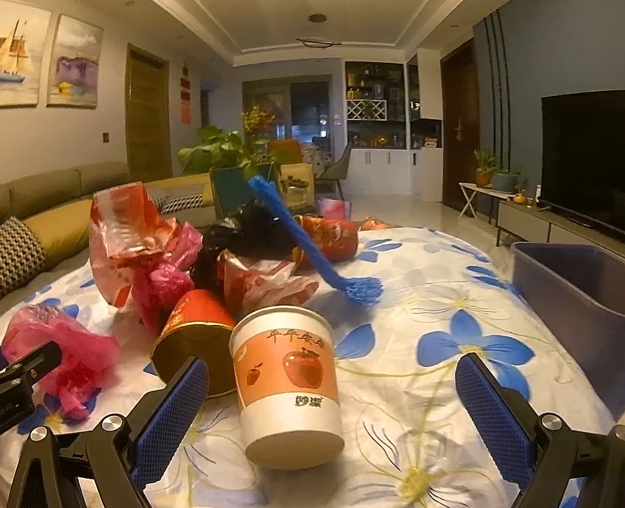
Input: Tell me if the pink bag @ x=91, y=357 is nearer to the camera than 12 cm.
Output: no
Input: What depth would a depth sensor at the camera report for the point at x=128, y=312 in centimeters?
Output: about 30.9 cm
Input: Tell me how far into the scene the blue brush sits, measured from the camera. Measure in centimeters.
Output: about 26.9 cm
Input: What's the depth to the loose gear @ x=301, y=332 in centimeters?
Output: I don't see a loose gear.
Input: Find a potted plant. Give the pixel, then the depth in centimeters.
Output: x=224, y=162, 67.3 cm
